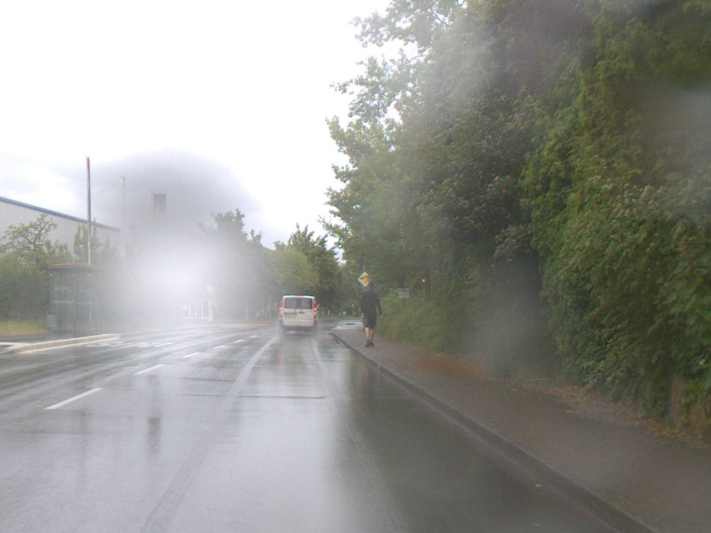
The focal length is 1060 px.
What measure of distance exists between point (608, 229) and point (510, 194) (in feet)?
18.2

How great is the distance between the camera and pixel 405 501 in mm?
7873

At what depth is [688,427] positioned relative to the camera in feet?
34.8

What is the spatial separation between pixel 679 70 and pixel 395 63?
25472 millimetres

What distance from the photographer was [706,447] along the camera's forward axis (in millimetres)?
9657

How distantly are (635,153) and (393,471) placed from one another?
4.46m

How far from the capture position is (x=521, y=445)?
10.1m

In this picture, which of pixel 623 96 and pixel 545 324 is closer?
pixel 623 96

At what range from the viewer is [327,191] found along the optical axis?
43127mm

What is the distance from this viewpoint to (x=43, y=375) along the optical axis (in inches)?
1655

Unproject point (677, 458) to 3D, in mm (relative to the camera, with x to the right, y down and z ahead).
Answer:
(2730, 1553, 9092)

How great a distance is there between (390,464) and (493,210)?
7.69 metres

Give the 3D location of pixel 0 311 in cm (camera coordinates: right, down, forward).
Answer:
(-1376, 164, 4019)

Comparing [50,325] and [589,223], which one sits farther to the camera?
[50,325]

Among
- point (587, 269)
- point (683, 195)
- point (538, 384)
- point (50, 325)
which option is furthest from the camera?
point (50, 325)

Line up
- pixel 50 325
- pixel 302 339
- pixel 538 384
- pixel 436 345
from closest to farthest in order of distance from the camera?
pixel 538 384, pixel 436 345, pixel 50 325, pixel 302 339

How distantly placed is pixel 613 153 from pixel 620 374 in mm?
2306

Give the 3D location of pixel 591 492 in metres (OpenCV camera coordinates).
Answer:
(1.79, 1.64, 8.11)

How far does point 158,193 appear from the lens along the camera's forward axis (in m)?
63.2

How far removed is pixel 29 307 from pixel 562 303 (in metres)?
32.0

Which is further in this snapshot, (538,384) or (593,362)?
(538,384)

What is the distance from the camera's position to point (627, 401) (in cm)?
1292

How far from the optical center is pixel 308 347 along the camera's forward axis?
163 feet
